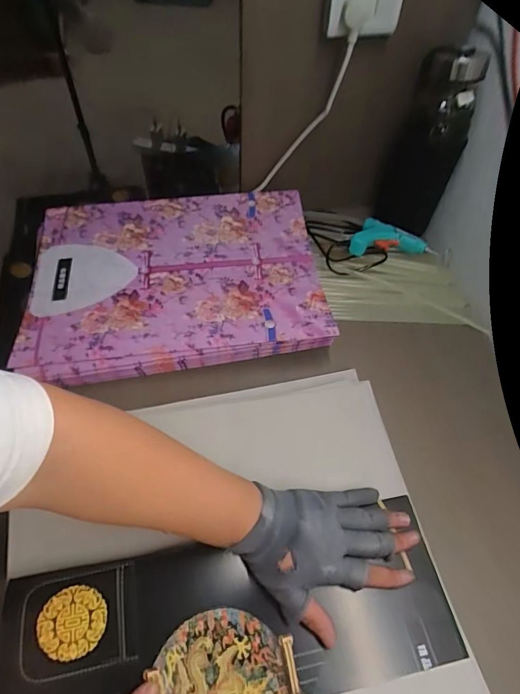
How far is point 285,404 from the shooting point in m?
0.487

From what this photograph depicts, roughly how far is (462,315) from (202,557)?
0.469m

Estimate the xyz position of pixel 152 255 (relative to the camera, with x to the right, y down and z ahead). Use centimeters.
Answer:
(-15.3, -12.9, 59.1)

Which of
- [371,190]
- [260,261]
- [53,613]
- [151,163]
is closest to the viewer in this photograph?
[53,613]

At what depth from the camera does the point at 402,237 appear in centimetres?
63.2

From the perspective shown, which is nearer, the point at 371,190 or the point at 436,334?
the point at 436,334

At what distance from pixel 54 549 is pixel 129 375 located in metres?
0.196

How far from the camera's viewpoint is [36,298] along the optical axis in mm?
559

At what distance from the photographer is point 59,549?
39.2 centimetres

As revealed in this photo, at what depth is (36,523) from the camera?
0.389m

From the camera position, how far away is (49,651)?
1.122ft

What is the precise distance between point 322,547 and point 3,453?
0.920ft

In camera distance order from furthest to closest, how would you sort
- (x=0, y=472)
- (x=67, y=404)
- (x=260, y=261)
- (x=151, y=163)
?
(x=151, y=163), (x=260, y=261), (x=67, y=404), (x=0, y=472)

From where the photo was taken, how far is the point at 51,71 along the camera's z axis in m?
2.151

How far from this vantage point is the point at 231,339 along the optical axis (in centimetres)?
50.7

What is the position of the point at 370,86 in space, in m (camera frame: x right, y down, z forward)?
(0.146, -0.343, 0.550)

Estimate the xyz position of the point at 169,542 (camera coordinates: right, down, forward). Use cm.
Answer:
(-9.1, 19.4, 41.4)

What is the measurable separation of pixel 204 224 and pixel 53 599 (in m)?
0.490

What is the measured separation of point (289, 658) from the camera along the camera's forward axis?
0.361 metres

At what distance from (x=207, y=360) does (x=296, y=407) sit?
0.411 ft

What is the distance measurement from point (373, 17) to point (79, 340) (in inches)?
20.24

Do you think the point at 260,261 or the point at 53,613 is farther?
the point at 260,261

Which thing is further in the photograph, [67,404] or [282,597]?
[282,597]
